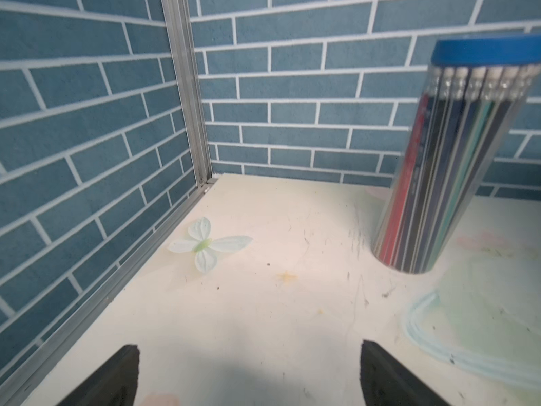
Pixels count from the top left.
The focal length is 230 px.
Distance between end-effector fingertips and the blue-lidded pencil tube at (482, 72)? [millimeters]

224 millimeters.

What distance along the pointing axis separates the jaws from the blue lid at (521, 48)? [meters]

0.115 meters.

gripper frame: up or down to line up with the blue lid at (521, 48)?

Up.

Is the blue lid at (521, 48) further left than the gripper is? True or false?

False.

